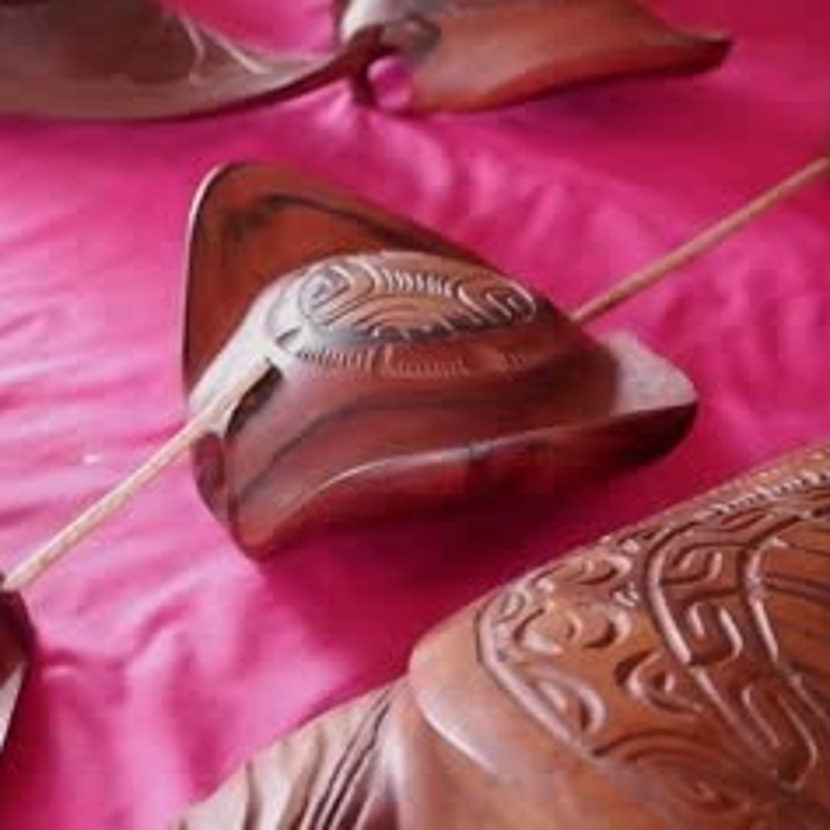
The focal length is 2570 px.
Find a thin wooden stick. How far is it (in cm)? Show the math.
Location: (134, 481)
Endpoints: (5, 590), (271, 365)
Size in the image = √((271 − 5)² + (590 − 365)²) = 348 px
Actual size ≈ 9.4 cm
Depth = focal length × actual size / size in the image = 2570 × 9.4 / 348 = 69.4 cm
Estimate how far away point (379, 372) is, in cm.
72.0
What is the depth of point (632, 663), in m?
0.559
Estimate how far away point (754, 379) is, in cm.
85.0
